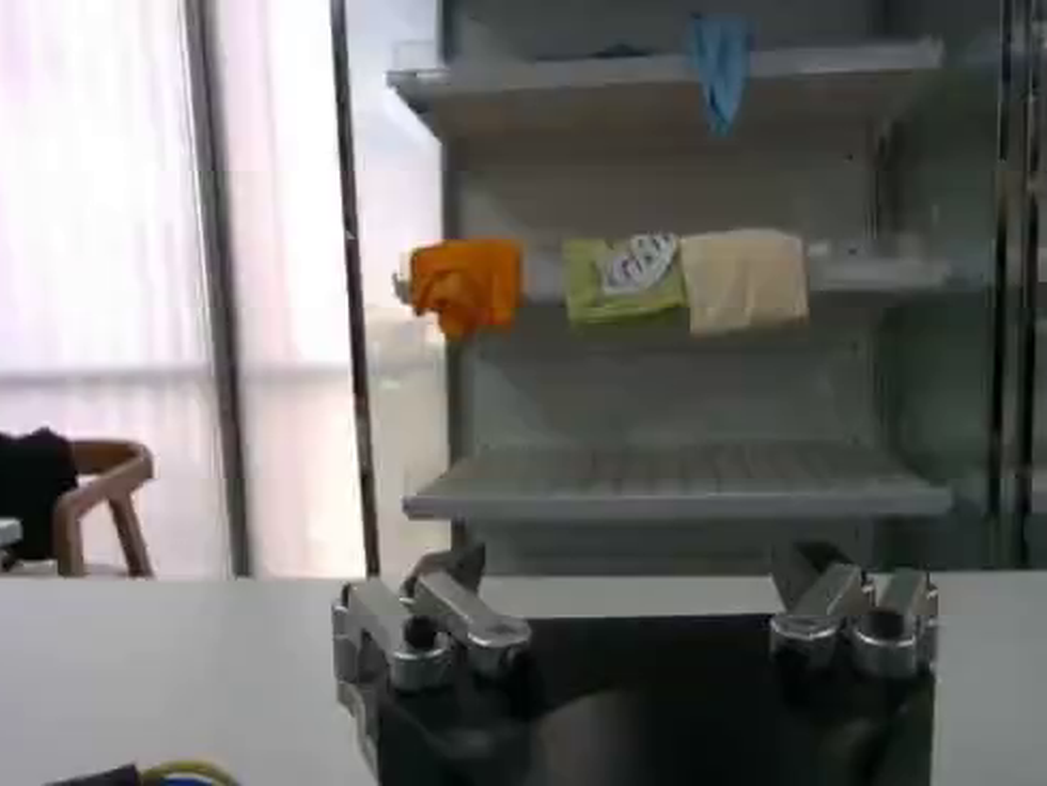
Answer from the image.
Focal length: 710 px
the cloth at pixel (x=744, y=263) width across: 18.8 centimetres
